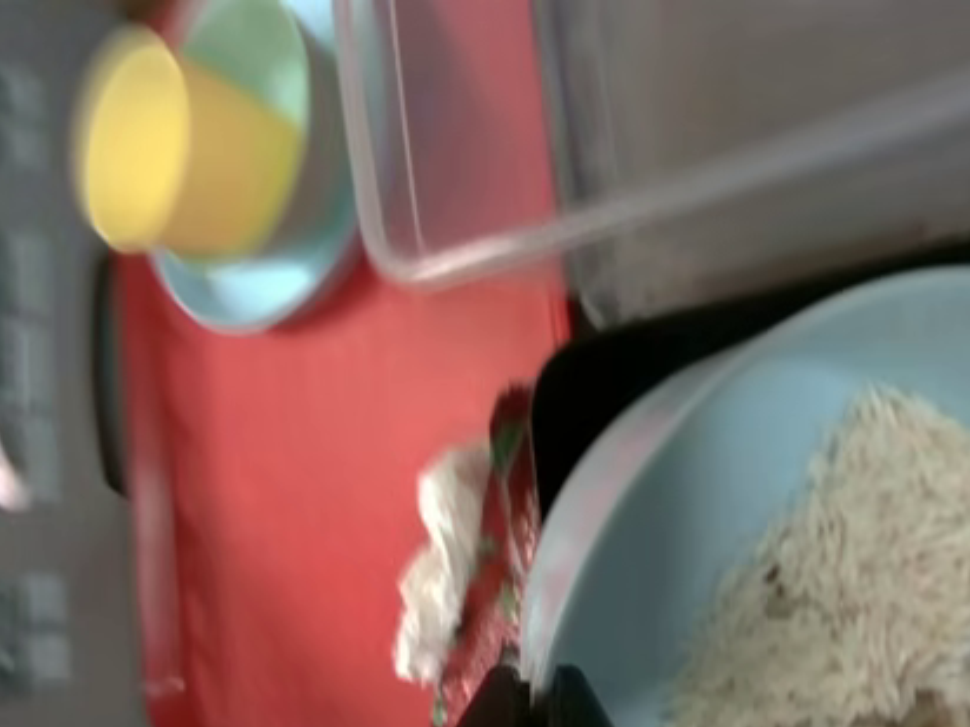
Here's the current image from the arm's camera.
### how far away is the yellow cup from the camera in this shot
The yellow cup sits about 27.0cm away.

### Determine whether the yellow cup is wider than 21cm.
No.

